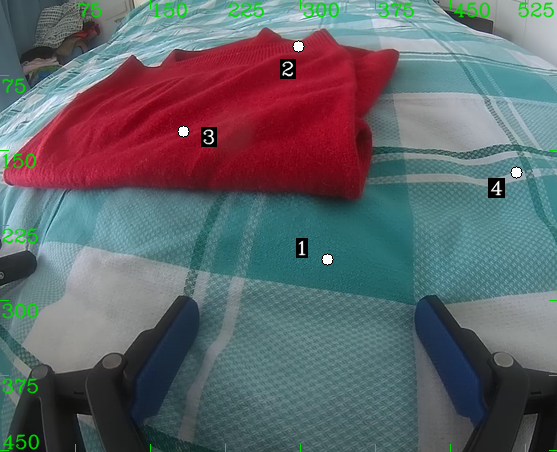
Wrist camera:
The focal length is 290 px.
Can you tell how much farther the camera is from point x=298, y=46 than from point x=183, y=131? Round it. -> 3 inches
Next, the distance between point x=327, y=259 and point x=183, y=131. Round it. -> 5 inches
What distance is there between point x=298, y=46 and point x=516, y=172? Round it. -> 9 inches
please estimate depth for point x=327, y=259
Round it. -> 5 inches
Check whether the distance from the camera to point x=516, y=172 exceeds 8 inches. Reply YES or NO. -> NO
